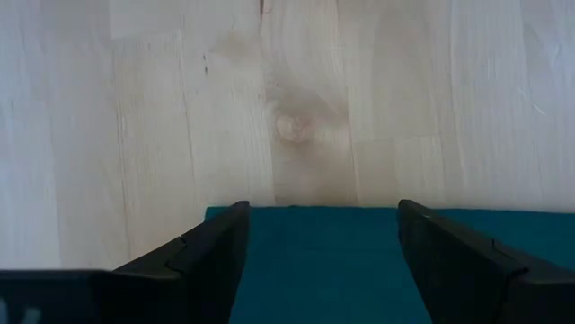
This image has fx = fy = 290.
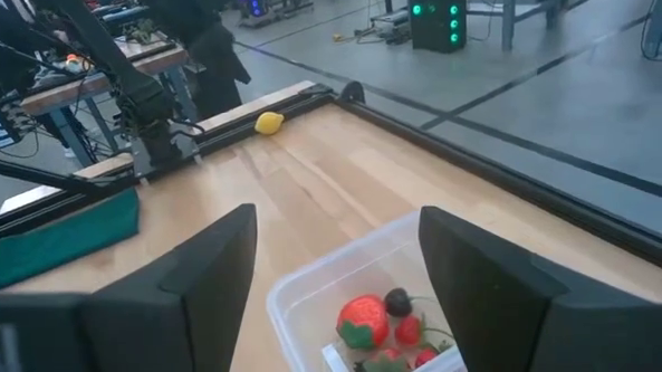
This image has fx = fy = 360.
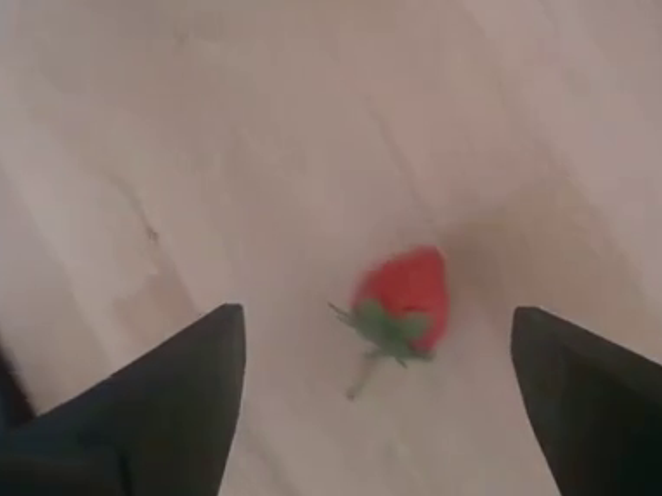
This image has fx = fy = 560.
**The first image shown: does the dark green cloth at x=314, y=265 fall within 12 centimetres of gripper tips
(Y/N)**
Y

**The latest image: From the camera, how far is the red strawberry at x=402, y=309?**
The depth is 17.7 centimetres.

